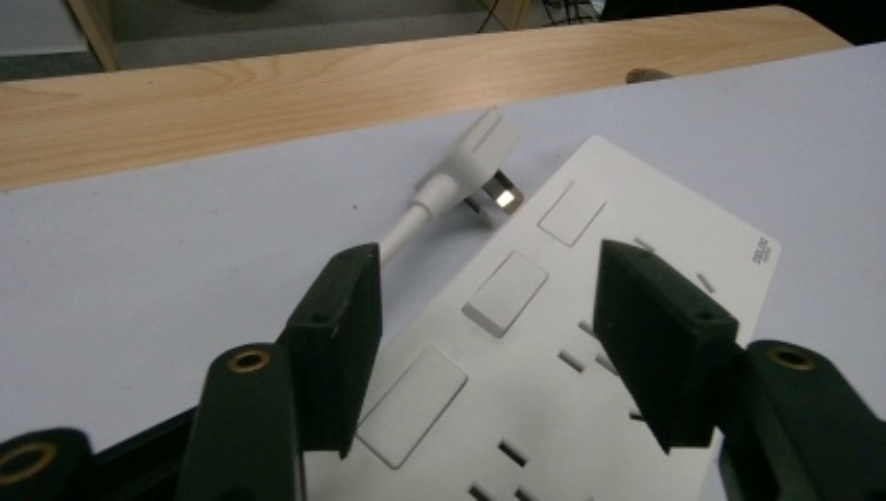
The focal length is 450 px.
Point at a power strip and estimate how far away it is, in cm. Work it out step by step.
Position in the image: (500, 422)
Opposite edges: (432, 303), (707, 465)
Span in pixels = sqrt((707 - 432)**2 + (465 - 303)**2) = 319 px
True span ~ 8.4 cm
Depth = focal length * true span / span in pixels = 450 * 8.4 / 319 = 11.8 cm
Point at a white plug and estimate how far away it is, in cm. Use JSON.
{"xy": [481, 149], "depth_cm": 15.9}
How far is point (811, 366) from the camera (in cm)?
6.1
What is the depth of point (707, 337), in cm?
6.6
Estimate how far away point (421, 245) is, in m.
0.174
